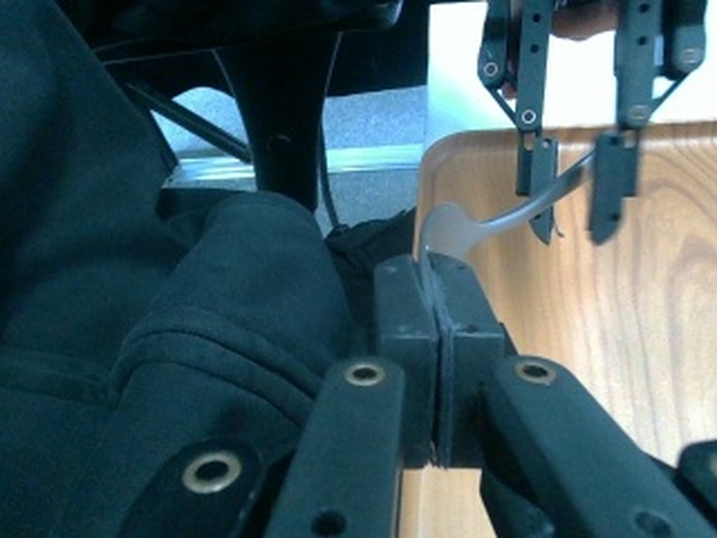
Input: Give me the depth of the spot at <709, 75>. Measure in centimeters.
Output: 33.9
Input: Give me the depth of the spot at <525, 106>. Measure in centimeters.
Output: 18.7
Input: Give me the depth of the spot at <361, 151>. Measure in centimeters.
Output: 171.4
